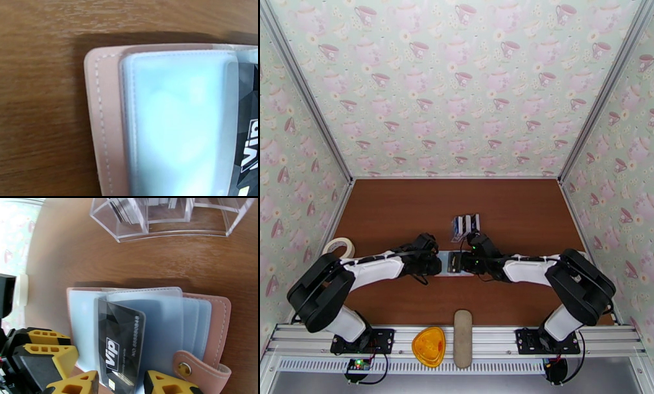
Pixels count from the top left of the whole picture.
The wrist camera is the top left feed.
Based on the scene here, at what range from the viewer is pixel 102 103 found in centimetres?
7.7

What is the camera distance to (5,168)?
70 millimetres

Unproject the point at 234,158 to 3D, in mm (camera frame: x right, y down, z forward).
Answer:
(51, 29, 93)

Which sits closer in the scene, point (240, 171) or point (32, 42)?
point (32, 42)

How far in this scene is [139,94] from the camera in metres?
0.078

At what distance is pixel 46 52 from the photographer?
0.073 metres

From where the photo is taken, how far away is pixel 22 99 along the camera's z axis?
7.2cm

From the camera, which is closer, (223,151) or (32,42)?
(32,42)

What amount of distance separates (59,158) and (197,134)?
0.056 metres

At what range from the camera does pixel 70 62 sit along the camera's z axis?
0.253 ft

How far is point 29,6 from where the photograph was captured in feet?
0.227

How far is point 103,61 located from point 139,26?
2.3 cm

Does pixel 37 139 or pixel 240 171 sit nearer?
pixel 37 139

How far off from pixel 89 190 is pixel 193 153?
4.6 cm

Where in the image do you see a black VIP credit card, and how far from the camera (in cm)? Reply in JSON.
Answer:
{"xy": [257, 125], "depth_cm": 9.4}

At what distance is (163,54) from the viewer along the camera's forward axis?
0.079m

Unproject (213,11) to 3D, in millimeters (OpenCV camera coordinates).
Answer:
(44, -45, 100)

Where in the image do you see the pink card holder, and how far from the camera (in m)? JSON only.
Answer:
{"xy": [103, 125], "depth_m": 0.077}
